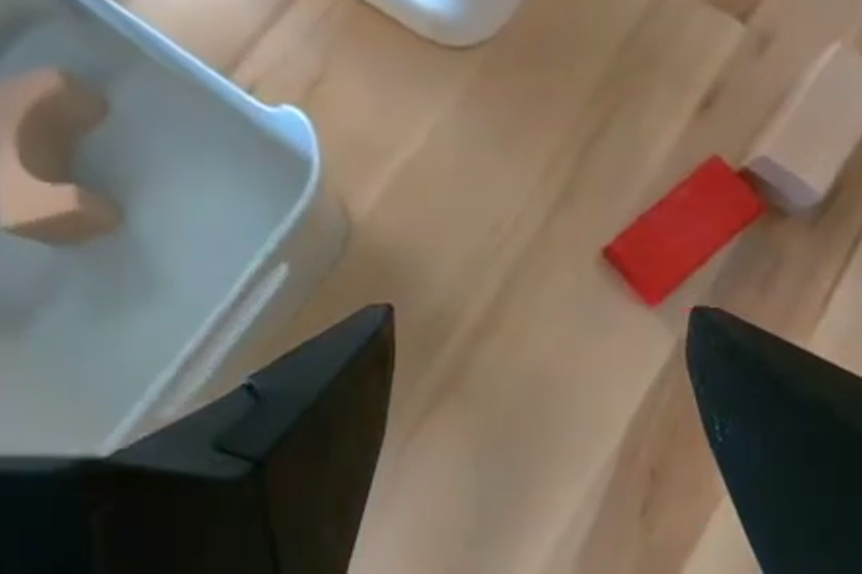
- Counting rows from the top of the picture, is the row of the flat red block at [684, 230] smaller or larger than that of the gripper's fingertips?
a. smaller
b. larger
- a
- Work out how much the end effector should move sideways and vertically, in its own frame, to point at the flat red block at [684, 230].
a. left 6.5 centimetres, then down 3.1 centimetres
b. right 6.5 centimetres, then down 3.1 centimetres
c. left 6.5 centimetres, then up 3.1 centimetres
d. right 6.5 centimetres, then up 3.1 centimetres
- b
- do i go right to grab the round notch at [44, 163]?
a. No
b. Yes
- a
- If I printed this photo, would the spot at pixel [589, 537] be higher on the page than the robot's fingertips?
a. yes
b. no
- b
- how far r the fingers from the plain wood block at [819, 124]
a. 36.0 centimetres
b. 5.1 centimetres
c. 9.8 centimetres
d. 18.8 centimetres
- d
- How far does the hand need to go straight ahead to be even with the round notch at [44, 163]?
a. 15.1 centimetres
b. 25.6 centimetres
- a
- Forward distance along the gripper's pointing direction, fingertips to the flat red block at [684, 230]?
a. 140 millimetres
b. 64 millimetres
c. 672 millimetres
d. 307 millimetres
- a
